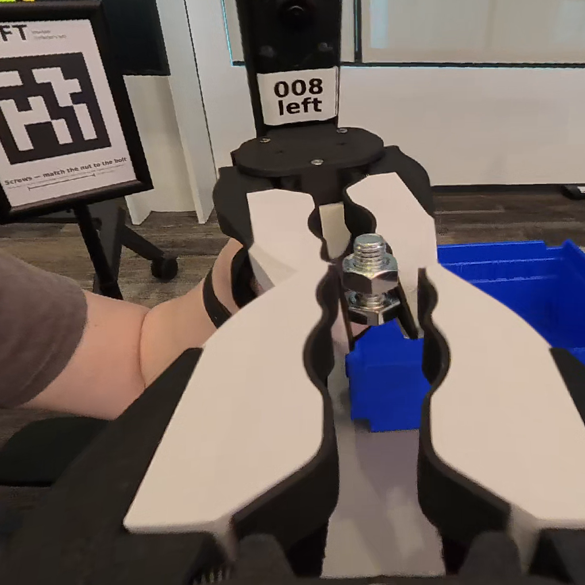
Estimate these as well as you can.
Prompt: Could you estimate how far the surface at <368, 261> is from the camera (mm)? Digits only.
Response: 137

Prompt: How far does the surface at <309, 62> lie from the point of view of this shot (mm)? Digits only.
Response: 223

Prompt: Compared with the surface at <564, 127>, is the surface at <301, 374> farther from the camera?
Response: No.

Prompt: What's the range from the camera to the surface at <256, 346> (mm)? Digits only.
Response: 99

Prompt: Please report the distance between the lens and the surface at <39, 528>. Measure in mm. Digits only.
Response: 71

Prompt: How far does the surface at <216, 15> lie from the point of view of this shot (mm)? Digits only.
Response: 2565

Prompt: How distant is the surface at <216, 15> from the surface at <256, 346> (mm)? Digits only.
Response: 2893

